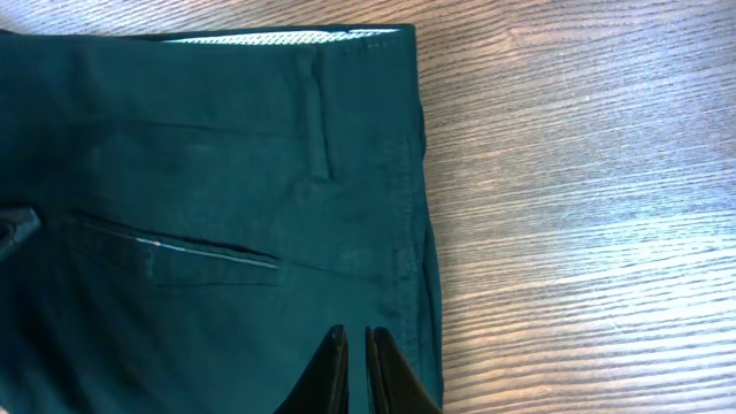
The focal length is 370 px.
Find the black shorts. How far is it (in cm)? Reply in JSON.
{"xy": [211, 154], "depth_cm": 20.2}
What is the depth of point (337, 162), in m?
0.20
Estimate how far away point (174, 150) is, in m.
0.20
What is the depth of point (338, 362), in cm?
7.1
